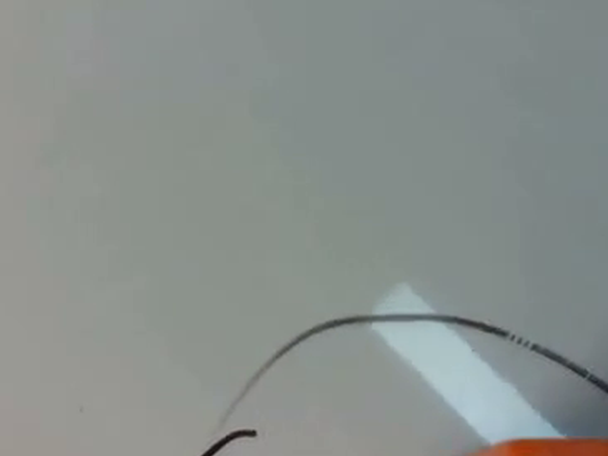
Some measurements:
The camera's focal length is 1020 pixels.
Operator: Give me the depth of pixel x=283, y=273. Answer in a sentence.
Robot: In camera coordinates, pixel x=283, y=273 has a depth of 21.1 centimetres.
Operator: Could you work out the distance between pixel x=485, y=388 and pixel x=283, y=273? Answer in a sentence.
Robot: A straight line from pixel x=485, y=388 to pixel x=283, y=273 would be 4.8 centimetres long.
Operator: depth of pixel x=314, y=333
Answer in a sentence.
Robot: The range from the camera to pixel x=314, y=333 is 20.7 centimetres.
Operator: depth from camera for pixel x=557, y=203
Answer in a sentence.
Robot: The distance between the lens and pixel x=557, y=203 is 22.0 centimetres.
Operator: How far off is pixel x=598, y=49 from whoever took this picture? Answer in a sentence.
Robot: Pixel x=598, y=49 lies at roughly 23.3 centimetres from the camera.
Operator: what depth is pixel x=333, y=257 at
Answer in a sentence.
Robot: Pixel x=333, y=257 appears at a camera distance of 21.2 centimetres.
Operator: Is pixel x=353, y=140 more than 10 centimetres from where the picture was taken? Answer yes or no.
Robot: Yes
